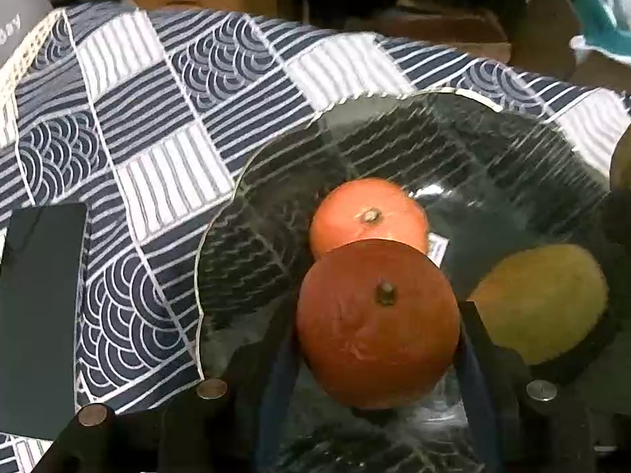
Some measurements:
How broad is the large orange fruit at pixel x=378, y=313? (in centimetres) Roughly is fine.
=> ~4 centimetres
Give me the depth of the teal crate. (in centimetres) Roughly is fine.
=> ~44 centimetres
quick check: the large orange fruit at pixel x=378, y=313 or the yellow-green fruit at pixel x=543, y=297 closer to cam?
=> the large orange fruit
